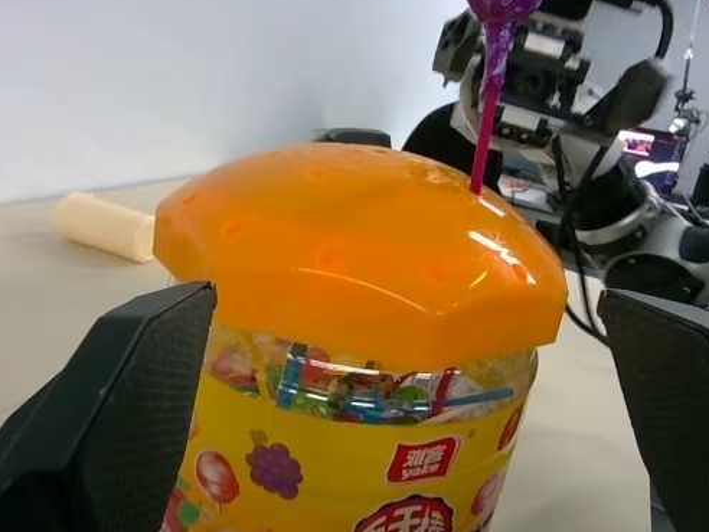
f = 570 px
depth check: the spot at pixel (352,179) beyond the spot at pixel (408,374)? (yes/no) Yes.
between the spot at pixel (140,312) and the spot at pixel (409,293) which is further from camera The spot at pixel (409,293).
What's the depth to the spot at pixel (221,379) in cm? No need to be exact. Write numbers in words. Fourteen centimetres.
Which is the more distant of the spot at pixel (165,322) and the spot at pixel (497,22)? The spot at pixel (497,22).
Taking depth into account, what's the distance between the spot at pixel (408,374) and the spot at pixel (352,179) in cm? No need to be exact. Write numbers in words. Six centimetres.
